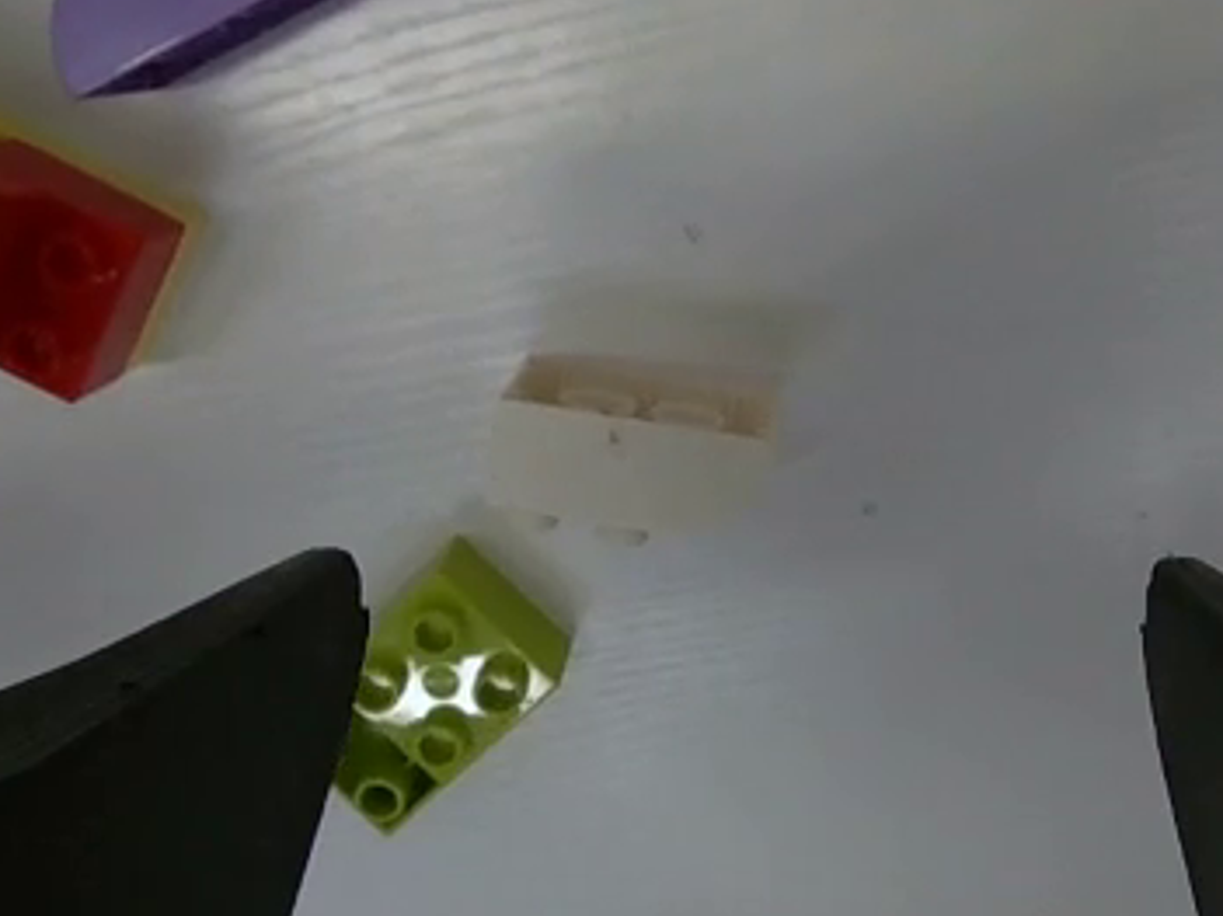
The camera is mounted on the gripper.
The lime green brick located at column 465, row 653 width?
(A) 3.7 cm
(B) 6.2 cm
(C) 2.2 cm
(D) 10.4 cm
Answer: A
